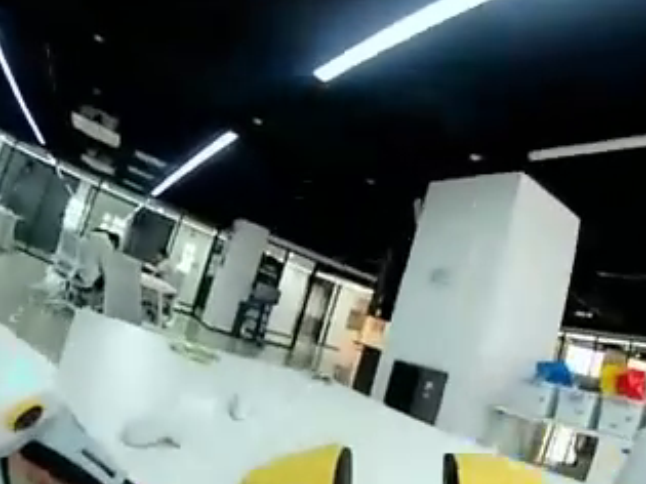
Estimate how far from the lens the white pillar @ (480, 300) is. About 117.0 in
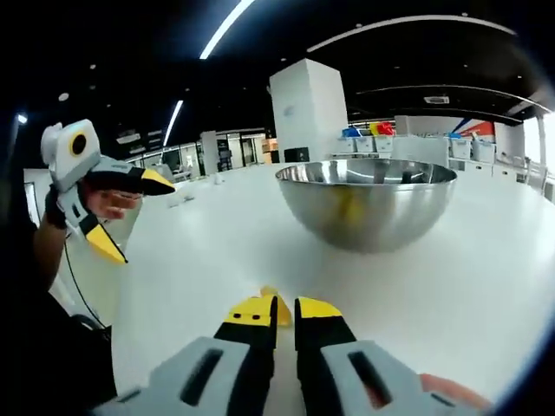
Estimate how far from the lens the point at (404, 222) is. About 4.3 in
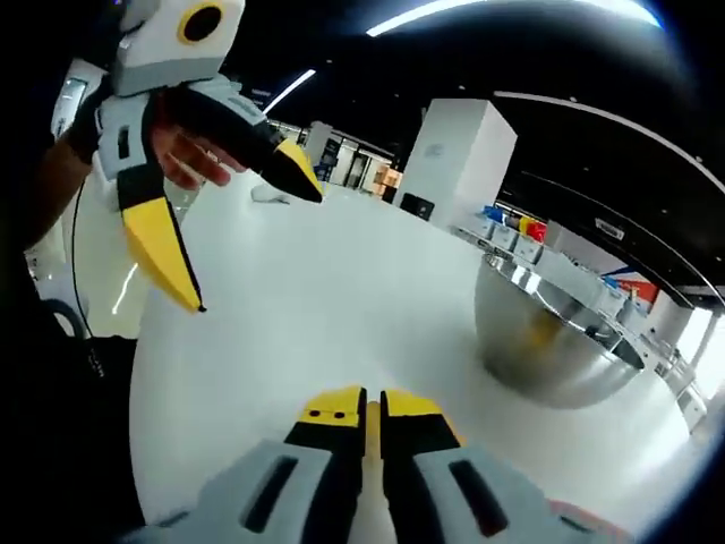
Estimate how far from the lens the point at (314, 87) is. About 152.6 in
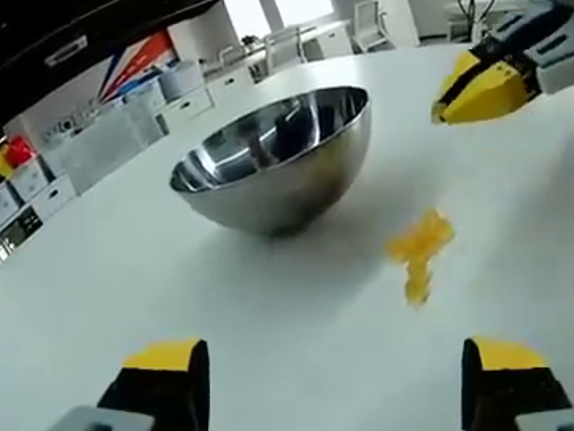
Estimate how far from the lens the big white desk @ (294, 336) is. About 8.6 in
